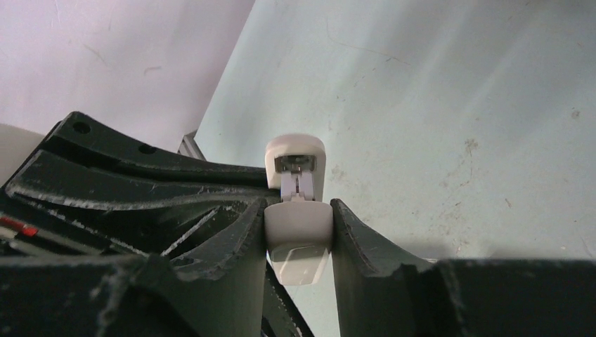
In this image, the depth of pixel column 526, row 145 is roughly 23 centimetres.
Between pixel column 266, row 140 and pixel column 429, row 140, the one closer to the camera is pixel column 429, row 140.
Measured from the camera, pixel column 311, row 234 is 12 centimetres away.
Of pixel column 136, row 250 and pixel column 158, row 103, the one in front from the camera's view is pixel column 136, row 250.
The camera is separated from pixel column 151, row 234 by 16 centimetres.
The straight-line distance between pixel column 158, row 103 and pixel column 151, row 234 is 55 centimetres.
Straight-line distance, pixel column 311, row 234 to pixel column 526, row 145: 21 centimetres.
